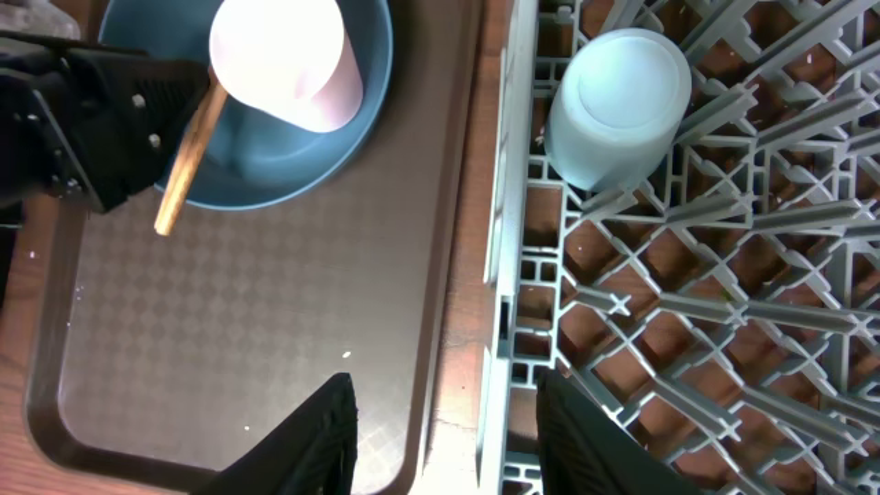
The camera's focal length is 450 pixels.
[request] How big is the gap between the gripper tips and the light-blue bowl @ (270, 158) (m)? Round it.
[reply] roughly 0.28 m
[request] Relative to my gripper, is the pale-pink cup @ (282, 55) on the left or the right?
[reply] left
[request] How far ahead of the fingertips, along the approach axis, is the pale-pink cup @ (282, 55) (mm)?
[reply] roughly 189 mm
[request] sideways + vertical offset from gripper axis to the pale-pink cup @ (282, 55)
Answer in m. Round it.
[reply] 0.08 m to the left, 0.06 m up
